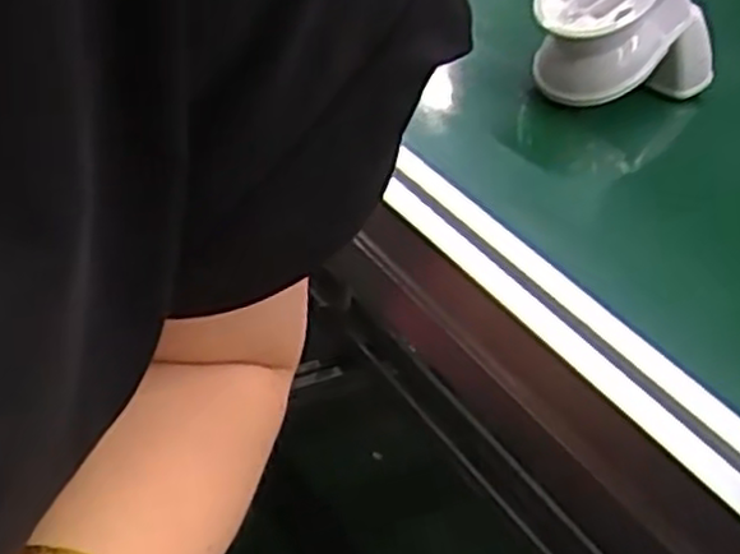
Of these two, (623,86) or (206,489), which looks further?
(623,86)

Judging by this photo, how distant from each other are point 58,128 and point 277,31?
0.064 m

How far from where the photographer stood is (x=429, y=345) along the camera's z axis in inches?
16.89

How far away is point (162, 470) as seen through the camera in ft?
0.886

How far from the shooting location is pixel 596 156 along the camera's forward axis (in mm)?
587

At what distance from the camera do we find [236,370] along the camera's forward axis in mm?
320

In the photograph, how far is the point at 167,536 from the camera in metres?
0.262

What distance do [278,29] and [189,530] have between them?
0.152 m

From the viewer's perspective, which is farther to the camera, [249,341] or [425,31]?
[249,341]

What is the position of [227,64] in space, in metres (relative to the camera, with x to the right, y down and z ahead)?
(-0.034, -0.050, 0.213)

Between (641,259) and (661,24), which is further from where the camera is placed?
(641,259)

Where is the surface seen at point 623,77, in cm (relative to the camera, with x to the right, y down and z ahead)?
(13.7, -10.8, 52.7)

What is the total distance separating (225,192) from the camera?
22.7cm

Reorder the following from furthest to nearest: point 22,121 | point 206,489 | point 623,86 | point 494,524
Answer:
point 623,86 > point 494,524 > point 206,489 > point 22,121

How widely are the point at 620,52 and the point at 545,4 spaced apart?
5.1 cm

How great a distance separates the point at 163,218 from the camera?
0.223 meters

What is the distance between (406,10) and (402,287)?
0.206 meters

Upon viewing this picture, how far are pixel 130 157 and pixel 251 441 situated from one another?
0.142 metres

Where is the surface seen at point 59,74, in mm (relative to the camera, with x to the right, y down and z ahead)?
(-62, -40, 175)

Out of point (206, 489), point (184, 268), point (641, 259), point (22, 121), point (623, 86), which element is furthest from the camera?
point (641, 259)

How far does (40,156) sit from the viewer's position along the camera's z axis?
0.175m

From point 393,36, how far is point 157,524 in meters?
0.156

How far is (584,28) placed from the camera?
1.707 ft
